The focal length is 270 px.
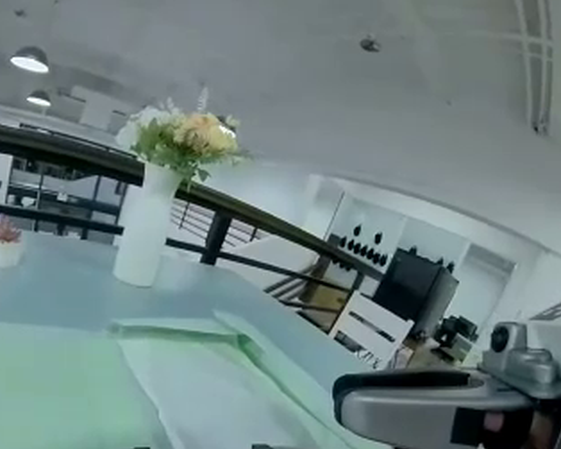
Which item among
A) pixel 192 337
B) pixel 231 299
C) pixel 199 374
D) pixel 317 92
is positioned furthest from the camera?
pixel 317 92

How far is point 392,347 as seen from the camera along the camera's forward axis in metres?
1.28

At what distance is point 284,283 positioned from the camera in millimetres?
3829

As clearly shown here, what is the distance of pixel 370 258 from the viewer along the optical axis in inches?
223.69

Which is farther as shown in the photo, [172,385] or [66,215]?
[66,215]

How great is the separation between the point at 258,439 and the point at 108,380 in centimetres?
16.6

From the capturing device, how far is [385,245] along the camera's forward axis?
18.310 feet

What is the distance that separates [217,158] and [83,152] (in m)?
0.49

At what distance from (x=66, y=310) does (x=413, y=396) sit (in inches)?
15.28

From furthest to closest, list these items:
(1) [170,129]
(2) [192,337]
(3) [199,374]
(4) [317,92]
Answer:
(4) [317,92]
(1) [170,129]
(2) [192,337]
(3) [199,374]

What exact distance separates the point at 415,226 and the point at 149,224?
561.4 centimetres

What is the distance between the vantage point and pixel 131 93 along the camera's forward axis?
204.09 inches

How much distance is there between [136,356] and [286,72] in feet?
15.40

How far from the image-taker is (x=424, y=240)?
5195 mm

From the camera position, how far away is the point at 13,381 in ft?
0.41

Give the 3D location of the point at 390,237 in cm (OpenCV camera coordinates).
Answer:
(217.4, 17.6, 555.2)

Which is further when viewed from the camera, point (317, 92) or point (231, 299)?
point (317, 92)

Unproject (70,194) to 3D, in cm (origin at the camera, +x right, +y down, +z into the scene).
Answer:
(-486.6, -107.0, 542.2)

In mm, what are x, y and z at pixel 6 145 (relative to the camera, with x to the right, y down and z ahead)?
(-686, -278, 512)

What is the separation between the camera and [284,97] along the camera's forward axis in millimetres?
4536

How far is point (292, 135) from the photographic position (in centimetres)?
467.1

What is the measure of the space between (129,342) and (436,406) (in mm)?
314

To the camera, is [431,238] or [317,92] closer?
[317,92]
